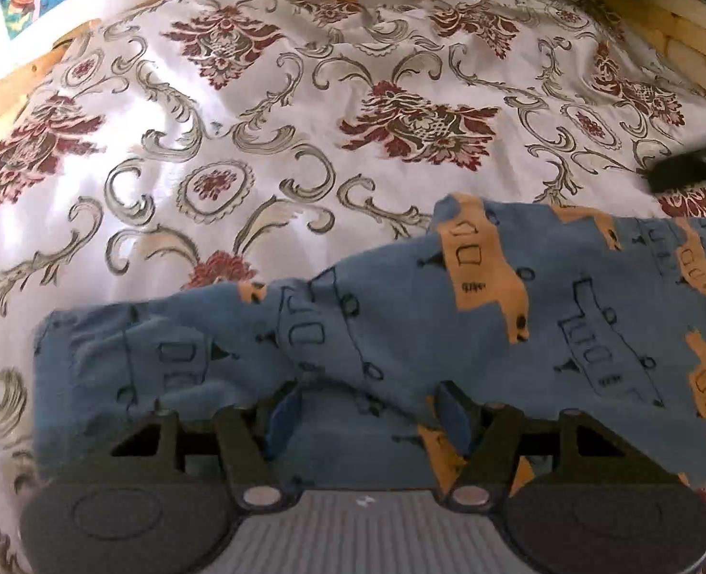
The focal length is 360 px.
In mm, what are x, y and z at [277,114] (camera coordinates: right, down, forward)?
(-81, -183, 342)

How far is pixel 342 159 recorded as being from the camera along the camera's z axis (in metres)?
0.285

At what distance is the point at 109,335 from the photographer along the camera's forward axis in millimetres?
128

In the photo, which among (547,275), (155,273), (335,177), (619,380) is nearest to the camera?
(619,380)

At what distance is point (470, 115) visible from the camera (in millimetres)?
314

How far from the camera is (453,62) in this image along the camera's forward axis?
0.383 m

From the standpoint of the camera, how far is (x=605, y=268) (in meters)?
0.177

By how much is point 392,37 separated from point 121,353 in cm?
47.9

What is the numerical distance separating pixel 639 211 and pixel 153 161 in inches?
15.87

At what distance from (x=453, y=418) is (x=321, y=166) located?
0.231 meters

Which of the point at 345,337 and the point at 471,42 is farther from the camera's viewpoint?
the point at 471,42

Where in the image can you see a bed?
(8,93)

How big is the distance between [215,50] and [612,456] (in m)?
0.509

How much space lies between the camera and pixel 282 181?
26.6 cm

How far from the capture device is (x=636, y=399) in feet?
0.436

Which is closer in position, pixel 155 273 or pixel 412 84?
pixel 155 273

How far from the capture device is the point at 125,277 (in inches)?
7.67

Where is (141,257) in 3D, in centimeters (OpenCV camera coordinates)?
(-14.0, -2.1, 20.6)

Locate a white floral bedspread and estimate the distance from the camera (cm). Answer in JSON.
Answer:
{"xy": [267, 132], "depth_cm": 31.7}
